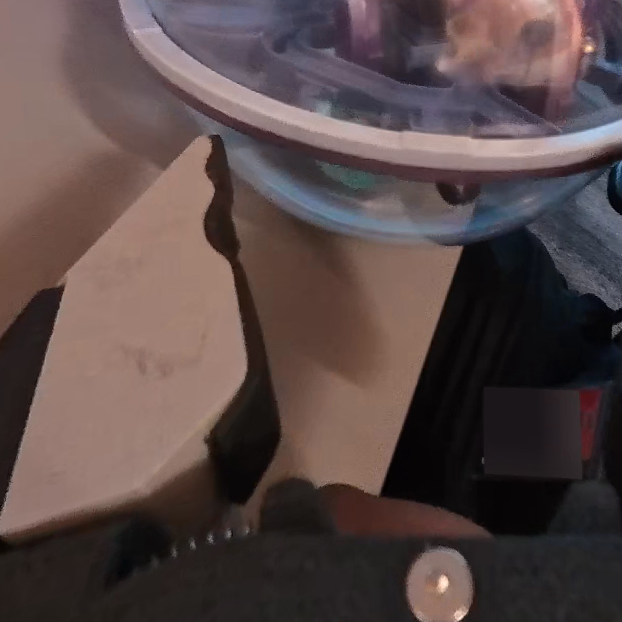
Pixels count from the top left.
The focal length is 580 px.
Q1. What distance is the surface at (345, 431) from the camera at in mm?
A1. 195 millimeters

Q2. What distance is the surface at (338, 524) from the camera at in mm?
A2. 173 millimeters

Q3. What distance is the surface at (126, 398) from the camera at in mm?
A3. 81 millimeters

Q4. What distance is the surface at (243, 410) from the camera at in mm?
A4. 77 millimeters

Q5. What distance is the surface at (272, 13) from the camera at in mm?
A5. 114 millimeters

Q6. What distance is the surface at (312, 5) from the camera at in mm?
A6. 111 millimeters

